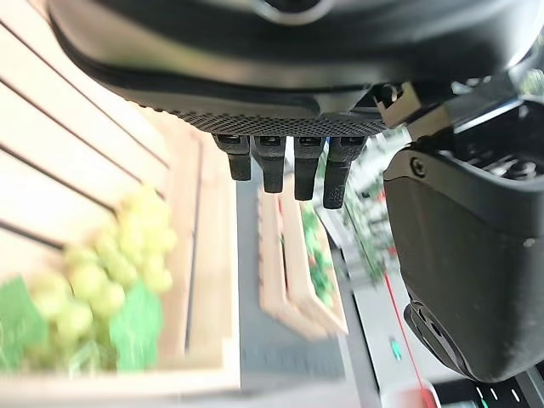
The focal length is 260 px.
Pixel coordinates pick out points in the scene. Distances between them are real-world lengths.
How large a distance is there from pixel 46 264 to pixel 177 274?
12.7 cm

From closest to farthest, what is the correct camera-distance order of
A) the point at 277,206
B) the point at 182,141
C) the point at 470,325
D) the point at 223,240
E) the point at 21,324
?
the point at 470,325
the point at 21,324
the point at 223,240
the point at 182,141
the point at 277,206

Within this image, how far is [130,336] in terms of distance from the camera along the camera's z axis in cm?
23.4

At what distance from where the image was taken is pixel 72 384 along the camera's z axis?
0.157 m

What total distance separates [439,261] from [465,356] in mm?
34

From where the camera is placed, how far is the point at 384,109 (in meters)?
0.066

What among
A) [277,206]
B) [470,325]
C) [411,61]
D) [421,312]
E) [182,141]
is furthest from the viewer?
[277,206]

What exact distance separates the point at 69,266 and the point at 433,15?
1.032ft

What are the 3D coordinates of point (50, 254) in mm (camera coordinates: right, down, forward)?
(-222, 39, 244)

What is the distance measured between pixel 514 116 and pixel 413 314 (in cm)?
7.5

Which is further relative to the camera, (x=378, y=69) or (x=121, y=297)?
(x=121, y=297)

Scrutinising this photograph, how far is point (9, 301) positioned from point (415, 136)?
26.7 cm

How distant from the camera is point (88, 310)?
0.215m

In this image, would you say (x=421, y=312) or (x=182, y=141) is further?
(x=182, y=141)

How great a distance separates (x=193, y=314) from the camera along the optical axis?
0.298m

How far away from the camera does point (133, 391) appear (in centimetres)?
18.0

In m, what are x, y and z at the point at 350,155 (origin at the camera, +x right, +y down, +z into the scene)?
(0.034, -0.030, 0.136)

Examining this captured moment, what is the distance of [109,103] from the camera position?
351 mm

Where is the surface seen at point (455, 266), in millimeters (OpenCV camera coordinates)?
(42, 13, 65)

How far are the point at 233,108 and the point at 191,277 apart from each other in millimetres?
302

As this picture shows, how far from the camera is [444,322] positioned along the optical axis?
8.0 cm

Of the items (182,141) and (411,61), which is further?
(182,141)

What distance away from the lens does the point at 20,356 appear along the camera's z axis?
172mm
